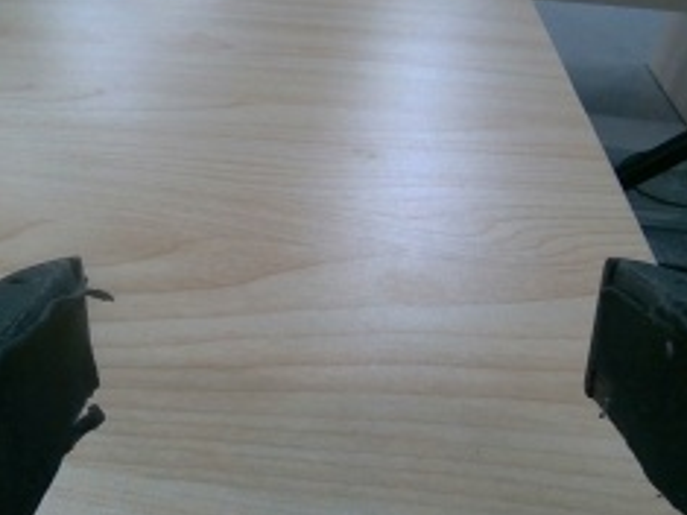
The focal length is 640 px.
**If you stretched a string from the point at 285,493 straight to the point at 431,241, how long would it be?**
about 10.1 centimeters

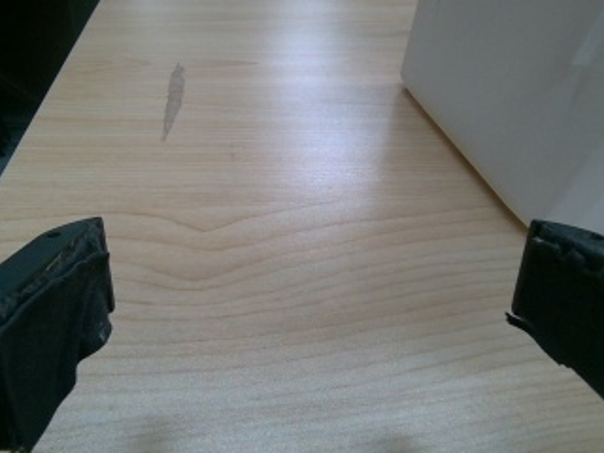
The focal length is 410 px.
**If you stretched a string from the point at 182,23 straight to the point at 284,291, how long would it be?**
about 28.0 centimeters

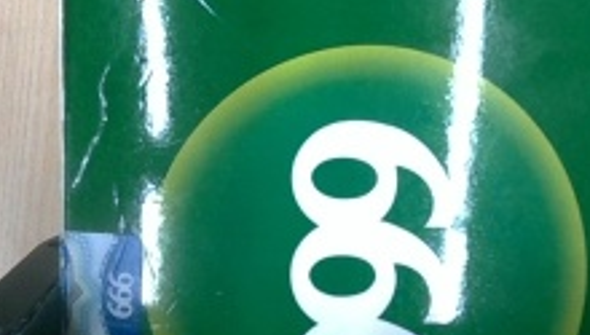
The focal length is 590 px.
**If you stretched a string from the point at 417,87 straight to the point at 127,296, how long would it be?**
about 4.6 centimeters

